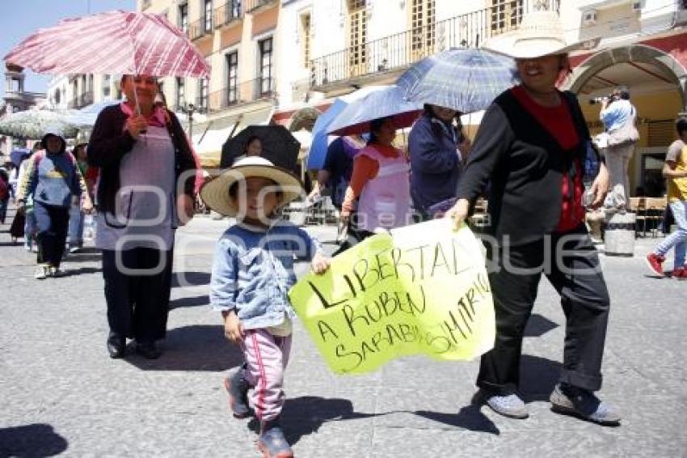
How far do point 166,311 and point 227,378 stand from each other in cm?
137

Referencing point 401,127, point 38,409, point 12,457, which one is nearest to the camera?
point 12,457

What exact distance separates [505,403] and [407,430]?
511 millimetres

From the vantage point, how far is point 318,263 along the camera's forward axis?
2.86 m

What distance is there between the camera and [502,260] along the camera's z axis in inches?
125

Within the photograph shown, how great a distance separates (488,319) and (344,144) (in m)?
3.32

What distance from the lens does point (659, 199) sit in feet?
44.8

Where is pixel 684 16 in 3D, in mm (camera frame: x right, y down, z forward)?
(6152, -3822, 12242)

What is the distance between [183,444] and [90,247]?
990 cm

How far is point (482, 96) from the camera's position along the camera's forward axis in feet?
14.9

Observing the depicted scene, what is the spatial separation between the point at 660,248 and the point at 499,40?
5263 mm

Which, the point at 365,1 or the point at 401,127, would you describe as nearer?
the point at 401,127

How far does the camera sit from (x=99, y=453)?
105 inches

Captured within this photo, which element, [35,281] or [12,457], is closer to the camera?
[12,457]

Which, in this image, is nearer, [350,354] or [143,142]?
[350,354]

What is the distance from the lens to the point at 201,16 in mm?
31266

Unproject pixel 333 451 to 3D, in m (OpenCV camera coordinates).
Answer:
(-0.04, 0.89, 2.71)

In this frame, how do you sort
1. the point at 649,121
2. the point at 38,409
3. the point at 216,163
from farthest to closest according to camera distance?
the point at 216,163 → the point at 649,121 → the point at 38,409

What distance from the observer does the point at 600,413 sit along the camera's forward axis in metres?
3.02

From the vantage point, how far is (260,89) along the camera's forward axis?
26719 mm

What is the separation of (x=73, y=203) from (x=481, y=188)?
6.35 meters

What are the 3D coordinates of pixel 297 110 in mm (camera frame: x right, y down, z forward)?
(-1552, -4024, 23094)

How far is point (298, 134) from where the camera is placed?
18.4 meters
